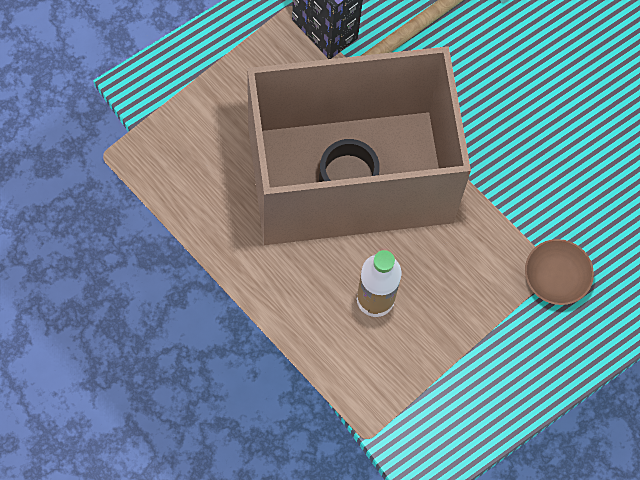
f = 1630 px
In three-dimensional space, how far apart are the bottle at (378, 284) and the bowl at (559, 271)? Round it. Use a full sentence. The distance of the bottle at (378, 284) from the bowl at (559, 271) is about 0.3 metres.
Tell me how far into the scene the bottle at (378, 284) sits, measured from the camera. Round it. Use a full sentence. The bottle at (378, 284) sits 2.4 metres from the camera.
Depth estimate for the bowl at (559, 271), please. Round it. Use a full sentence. The bowl at (559, 271) sits 2.5 metres from the camera.
